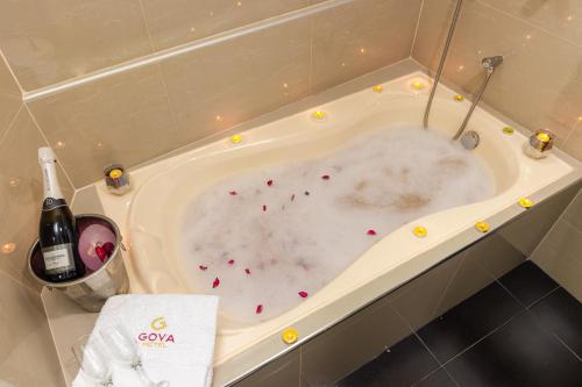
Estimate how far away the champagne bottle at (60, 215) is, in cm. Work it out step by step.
Opposite edges: (42, 146), (67, 281)
Actual span: about 31.6 cm
Apparent span = sqrt((67 - 42)^2 + (281 - 146)^2) = 137 px
Focal length: about 390 px
Distance = focal length * actual span / apparent span = 390 * 31.6 / 137 = 90.0 cm
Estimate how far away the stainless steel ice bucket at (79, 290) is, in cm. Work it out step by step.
Opposite edges: (27, 263), (125, 264)
Actual span: about 23.0 cm
Apparent span = sqrt((125 - 27)^2 + (264 - 263)^2) = 98 px
Distance = focal length * actual span / apparent span = 390 * 23.0 / 98 = 91.5 cm
